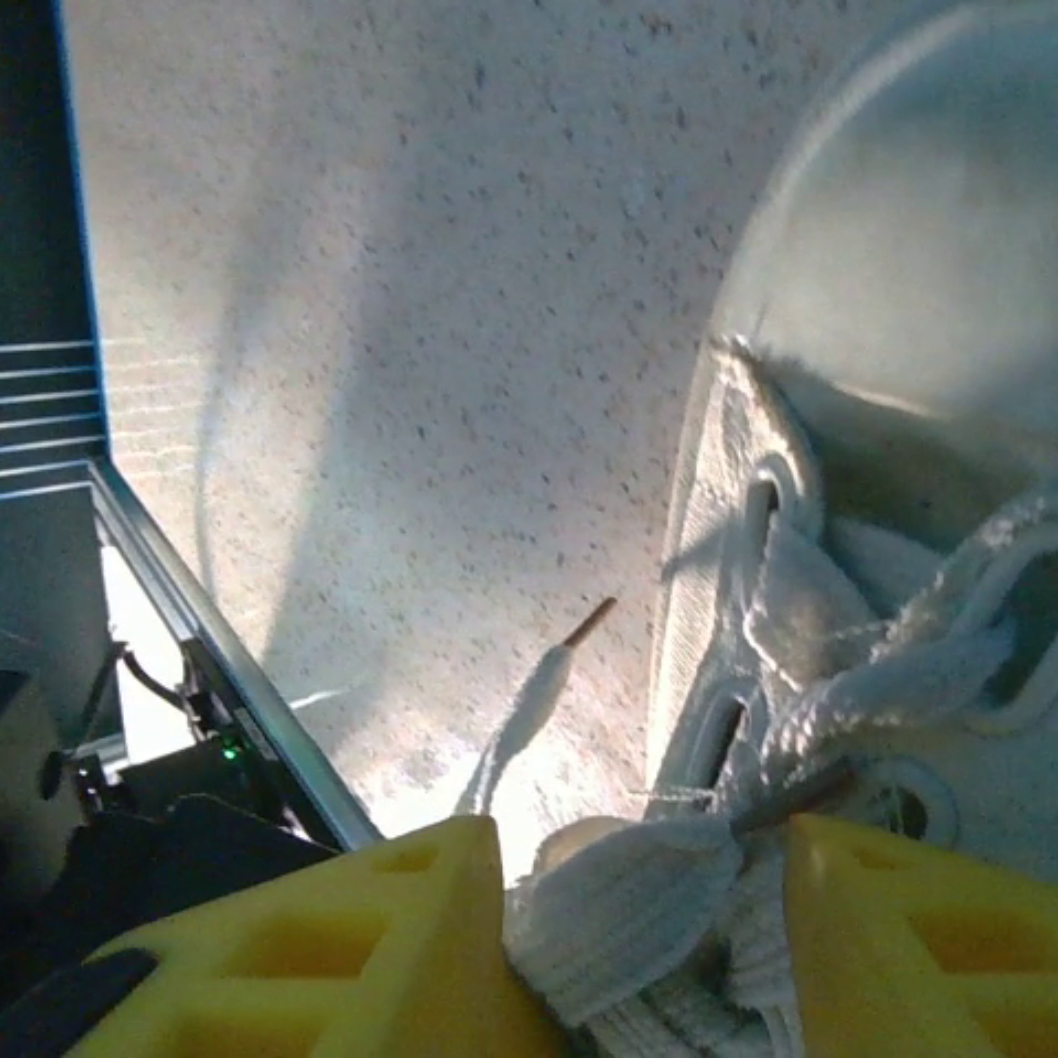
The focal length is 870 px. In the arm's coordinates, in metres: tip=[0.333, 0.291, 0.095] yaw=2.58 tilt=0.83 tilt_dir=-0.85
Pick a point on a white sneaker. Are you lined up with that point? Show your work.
White sneaker: pixel (1001, 541)
Spot straight below the gripper: (687, 831)
Offset right in the picture ~ 0.022 m
Offset up in the picture ~ 0.034 m
Picture right, in the arm's axes = (cos(yaw), sin(yaw)) = (cos(2.58), sin(2.58)) = (-0.846, 0.533)
Picture up, in the arm's axes = (-sin(yaw), cos(yaw)) = (-0.533, -0.846)
Move = offset right * picture right + offset up * picture up = 0.022 * (-0.846, 0.533) + 0.034 * (-0.533, -0.846) = (-0.037, -0.017) m
New position = tip + move = (0.333, 0.291) + (-0.037, -0.017) = (0.296, 0.274) m
Distance to move = sqrt((-0.037)**2 + (-0.017)**2) = 0.041 m
Lined up (within 0.02 m)? 0.041 >= 0.02, so no
